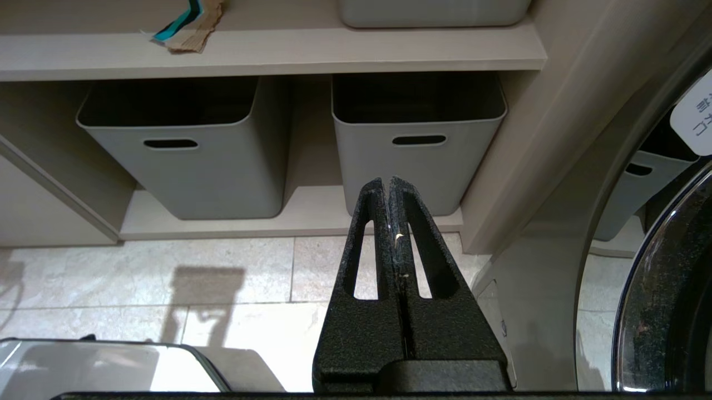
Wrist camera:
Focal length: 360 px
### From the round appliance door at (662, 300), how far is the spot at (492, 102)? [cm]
36.8 centimetres

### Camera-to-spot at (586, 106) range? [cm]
40.4 centimetres

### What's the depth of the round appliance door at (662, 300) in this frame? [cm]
27.1 centimetres

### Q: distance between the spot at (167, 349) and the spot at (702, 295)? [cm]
52.2 centimetres

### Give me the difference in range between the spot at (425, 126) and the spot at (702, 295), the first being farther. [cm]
25.5 centimetres

